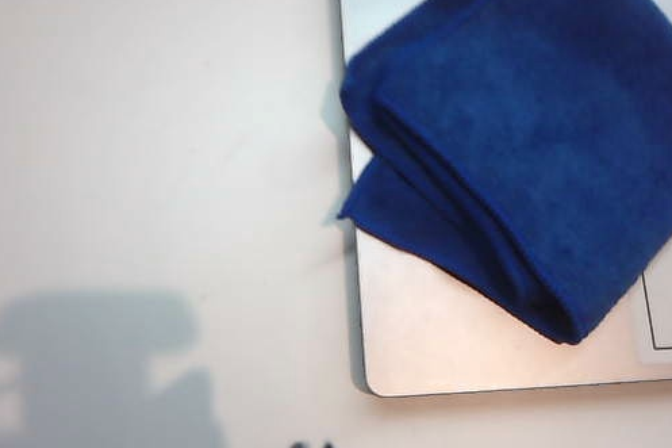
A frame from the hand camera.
**Question:** Not the length, the width: how wide is the blue rag? Use millimeters. Reply in plain English.
**Answer:** The width of the blue rag is 168 millimeters.

**Question:** the depth at the blue rag? Use millimeters. Reply in plain English.
**Answer:** The blue rag is at a depth of 297 millimeters.

